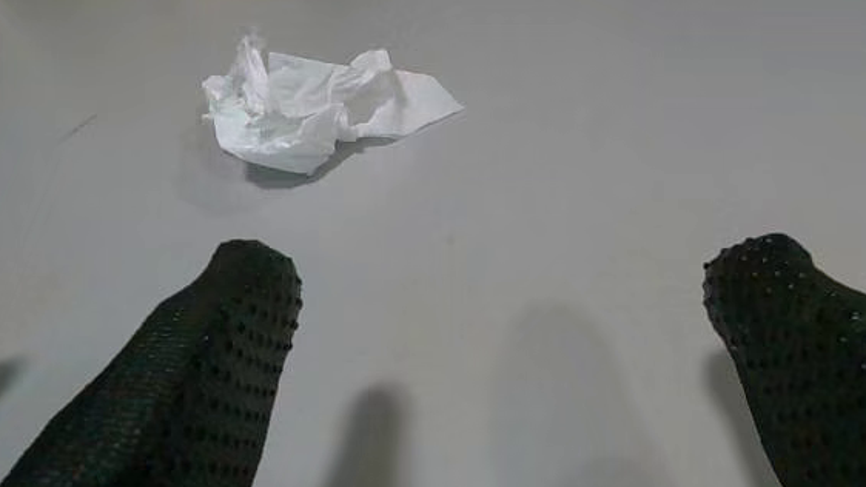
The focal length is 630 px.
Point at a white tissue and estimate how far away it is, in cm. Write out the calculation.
Pixel: (284, 114)
Edge pixels: (207, 95), (432, 122)
Span in the image = sqrt((432 - 207)^2 + (122 - 95)^2) = 227 px
Physical span ≈ 8.0 cm
Distance from the camera = focal length * physical span / span in the image = 630 * 8.0 / 227 = 22.2 cm
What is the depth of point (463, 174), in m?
0.191
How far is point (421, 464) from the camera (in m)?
0.121
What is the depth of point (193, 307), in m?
0.075
